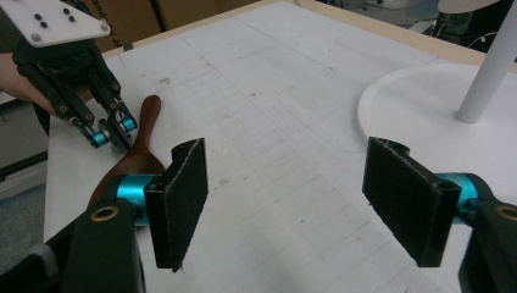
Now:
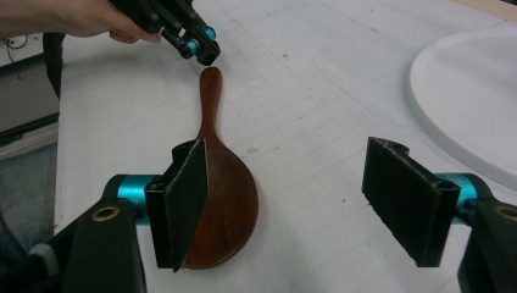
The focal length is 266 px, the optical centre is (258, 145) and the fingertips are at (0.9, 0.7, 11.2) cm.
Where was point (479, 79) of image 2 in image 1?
[415, 109]
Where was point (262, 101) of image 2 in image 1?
[233, 137]
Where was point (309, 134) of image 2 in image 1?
[273, 165]
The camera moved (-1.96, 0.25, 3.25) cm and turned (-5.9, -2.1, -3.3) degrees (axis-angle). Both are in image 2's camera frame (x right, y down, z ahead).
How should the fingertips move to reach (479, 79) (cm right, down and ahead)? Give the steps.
Match in image 1: (415, 109)
Lens distortion: small
Without the rotation = (415, 109) rotated by (5.9, 2.1, 3.3) degrees = (434, 89)
Disparity in x = 434 - 479 = -45 px
Pixels from centre = 434 - 258 = 176 px
Depth = (focal length · move right - pixels from centre · move ahead) / disparity = (266 · (-1.96) - 176 · 3.25) / (-45) = (-521.36 - 572) / (-45) = -1093.36 / (-45) = 24.3 cm
Right of the camera ≈ 20.4 cm
Down from the camera ≈ -6.1 cm
Offset = (right, down, depth) - fingertips = (20.4, -6.1, 24.3) - (0.9, 0.7, 11.2) = (19.5, -6.8, 13.1) cm
Between the fingers? no
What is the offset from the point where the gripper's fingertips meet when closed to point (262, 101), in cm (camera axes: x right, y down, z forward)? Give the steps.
Match in image 1: (233, 137)
Lens distortion: small
Without the rotation = (233, 137) rotated by (5.9, 2.1, 3.3) degrees = (244, 108)
Disparity in x = 244 - 262 = -18 px
Pixels from centre = 244 - 258 = -14 px
Depth = (focal length · move right - pixels from centre · move ahead) / disparity = (266 · (-1.96) - (-14) · 3.25) / (-18) = (-521.36 - (-45.5)) / (-18) = -475.86 / (-18) = 26.4 cm
Right of the camera = (x - centre x) · depth / focal length = (262 - 258) · 26.4 / 266 = 0.4 cm
Down from the camera = (y - centre y) · depth / focal length = (101 - 145) · 26.4 / 266 = -4.4 cm
Offset = (right, down, depth) - fingertips = (0.4, -4.4, 26.4) - (0.9, 0.7, 11.2) = (-0.5, -5.1, 15.2) cm
Between the fingers? no
